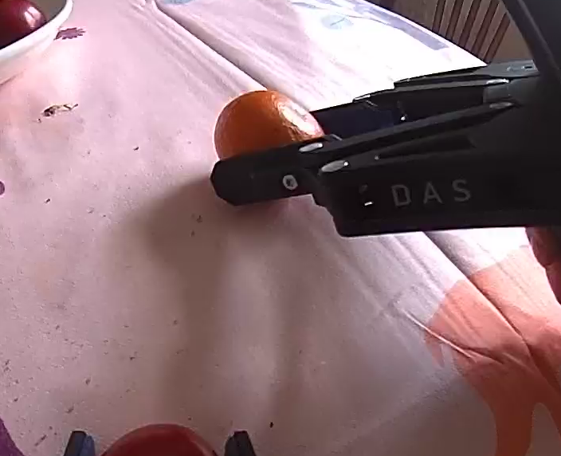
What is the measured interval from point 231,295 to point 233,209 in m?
0.045

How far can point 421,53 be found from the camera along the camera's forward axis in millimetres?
378

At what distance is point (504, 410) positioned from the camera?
0.490 feet

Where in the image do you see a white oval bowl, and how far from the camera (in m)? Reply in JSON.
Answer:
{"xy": [5, 71], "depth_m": 0.219}

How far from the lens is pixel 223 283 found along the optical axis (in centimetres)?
16.6

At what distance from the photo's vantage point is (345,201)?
0.421 ft

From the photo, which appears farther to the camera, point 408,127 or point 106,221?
point 106,221

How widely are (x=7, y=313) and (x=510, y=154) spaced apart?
0.152 meters

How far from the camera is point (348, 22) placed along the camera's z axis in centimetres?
39.4

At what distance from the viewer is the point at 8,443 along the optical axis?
0.352ft

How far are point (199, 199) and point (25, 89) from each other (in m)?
0.138

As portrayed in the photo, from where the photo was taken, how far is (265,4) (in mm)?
396

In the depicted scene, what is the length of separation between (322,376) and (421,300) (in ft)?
0.186

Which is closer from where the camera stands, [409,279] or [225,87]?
[409,279]

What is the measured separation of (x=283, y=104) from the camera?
0.624 feet

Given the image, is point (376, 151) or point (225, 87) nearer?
point (376, 151)

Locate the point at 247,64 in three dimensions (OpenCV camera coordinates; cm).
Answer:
(-1.7, -10.5, 30.4)

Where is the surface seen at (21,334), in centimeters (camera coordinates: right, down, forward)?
(-8.0, 3.1, 13.4)
